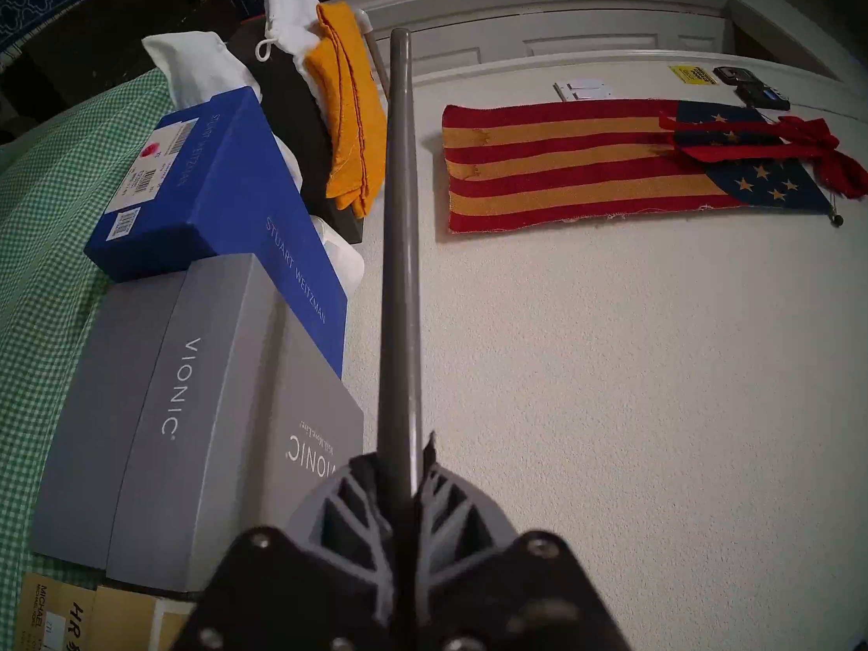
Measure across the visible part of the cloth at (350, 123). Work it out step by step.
Physical size ≈ 26.7 cm
Edge pixels: (332, 4), (365, 215)
Apparent size = √((365 − 332)² + (215 − 4)²) = 214 px
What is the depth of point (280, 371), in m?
0.245
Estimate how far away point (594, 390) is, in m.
0.459
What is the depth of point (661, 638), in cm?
31.9
